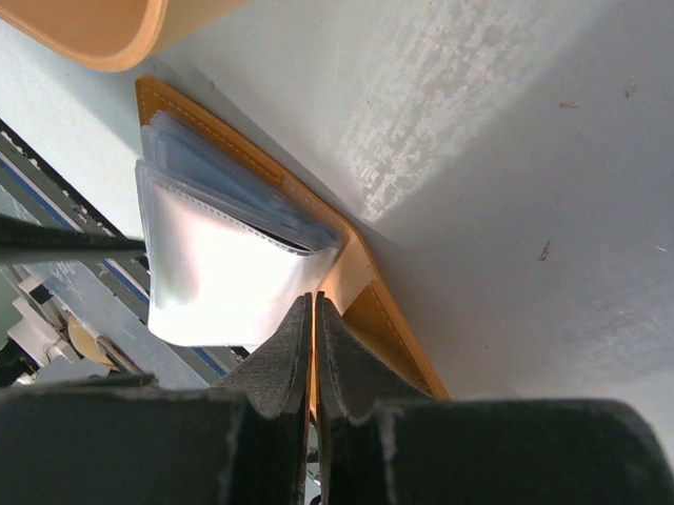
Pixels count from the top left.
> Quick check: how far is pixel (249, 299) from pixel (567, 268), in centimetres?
about 9.8 cm
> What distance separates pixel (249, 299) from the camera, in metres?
about 0.155 m
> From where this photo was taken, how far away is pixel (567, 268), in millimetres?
about 98 mm
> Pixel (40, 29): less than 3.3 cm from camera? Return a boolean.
false
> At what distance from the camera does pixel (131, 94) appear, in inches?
about 6.4 in
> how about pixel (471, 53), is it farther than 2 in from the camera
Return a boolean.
true
